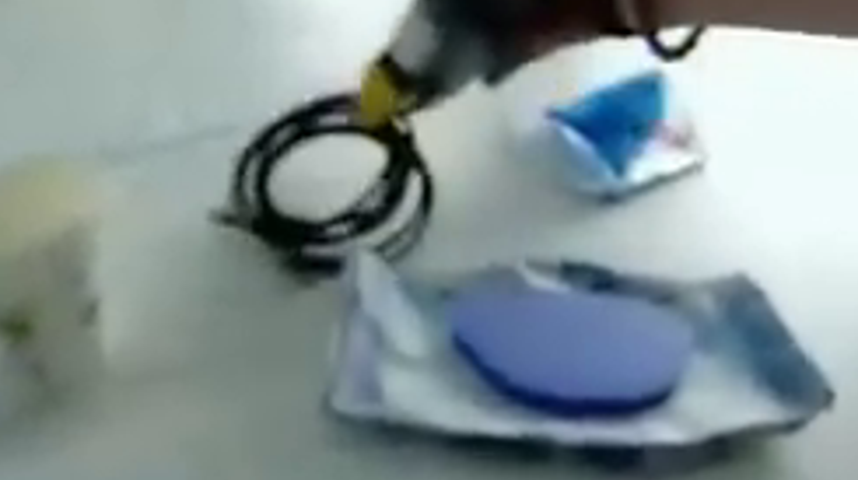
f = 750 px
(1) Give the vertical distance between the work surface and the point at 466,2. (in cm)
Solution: 13.1 centimetres.
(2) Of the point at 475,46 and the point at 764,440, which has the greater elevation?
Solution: The point at 475,46.
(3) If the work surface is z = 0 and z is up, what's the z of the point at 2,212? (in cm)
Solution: 6.5 centimetres.
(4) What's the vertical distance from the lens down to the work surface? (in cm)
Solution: 21.2 centimetres.
